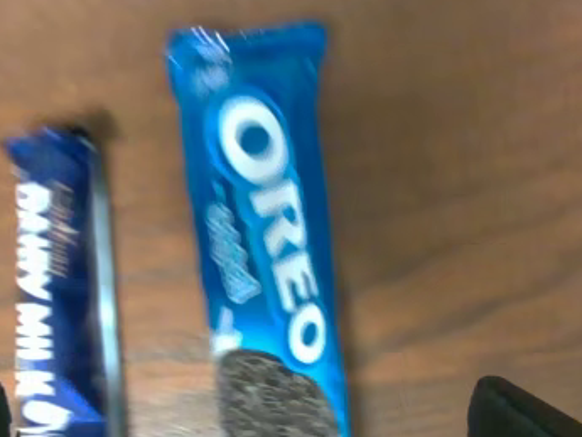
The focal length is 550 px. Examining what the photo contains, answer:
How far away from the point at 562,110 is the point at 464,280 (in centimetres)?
7.6

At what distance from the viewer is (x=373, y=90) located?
0.22 metres

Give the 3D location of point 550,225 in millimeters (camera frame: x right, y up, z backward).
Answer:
(95, -3, -214)

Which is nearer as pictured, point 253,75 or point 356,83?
point 253,75

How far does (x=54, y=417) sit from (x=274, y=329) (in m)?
0.08

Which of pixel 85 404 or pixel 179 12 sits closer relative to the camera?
pixel 85 404

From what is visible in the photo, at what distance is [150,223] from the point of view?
0.699ft

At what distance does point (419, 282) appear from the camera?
21.0 cm

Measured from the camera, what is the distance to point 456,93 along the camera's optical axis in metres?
0.22

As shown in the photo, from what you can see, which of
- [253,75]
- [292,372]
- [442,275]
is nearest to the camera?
[292,372]

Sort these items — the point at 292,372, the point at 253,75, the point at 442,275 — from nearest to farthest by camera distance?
the point at 292,372 < the point at 253,75 < the point at 442,275

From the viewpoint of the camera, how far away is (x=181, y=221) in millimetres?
213

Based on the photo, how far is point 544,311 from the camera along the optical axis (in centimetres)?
20.8

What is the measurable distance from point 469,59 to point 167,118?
0.12m

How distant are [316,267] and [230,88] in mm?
67

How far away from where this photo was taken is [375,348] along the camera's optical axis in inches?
8.11

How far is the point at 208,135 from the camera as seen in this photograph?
0.603 ft

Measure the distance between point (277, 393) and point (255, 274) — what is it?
0.04 m

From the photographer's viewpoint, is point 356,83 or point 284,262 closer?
point 284,262

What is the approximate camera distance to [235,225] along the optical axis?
0.575ft

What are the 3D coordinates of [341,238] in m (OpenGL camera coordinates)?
(0.018, -0.008, -0.212)

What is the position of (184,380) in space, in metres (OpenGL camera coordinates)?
(-0.041, -0.061, -0.204)

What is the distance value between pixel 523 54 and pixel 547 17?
0.02 m
